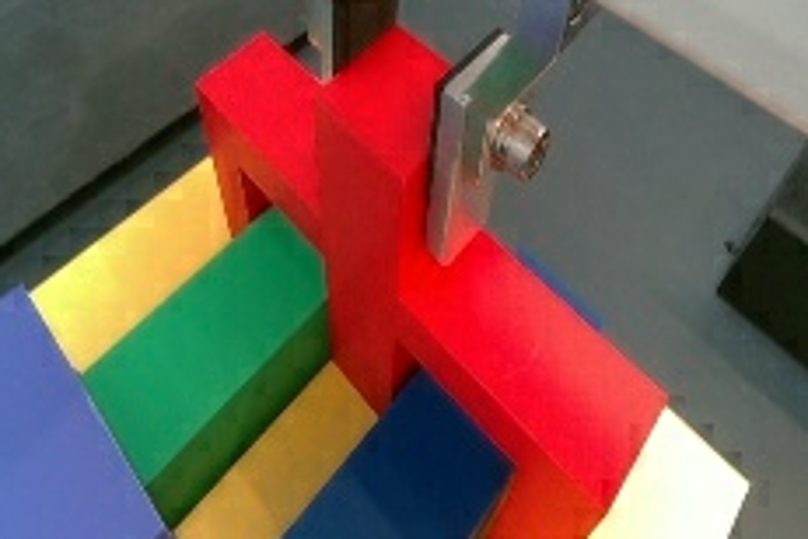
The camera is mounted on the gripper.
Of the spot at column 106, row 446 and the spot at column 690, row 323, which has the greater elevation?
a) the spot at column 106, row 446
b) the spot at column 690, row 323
a

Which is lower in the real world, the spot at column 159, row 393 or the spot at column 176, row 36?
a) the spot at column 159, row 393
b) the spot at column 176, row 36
b

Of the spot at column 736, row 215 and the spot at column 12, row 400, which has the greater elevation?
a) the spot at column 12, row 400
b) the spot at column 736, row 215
a

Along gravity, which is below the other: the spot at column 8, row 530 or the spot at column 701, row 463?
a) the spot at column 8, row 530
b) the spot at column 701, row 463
b

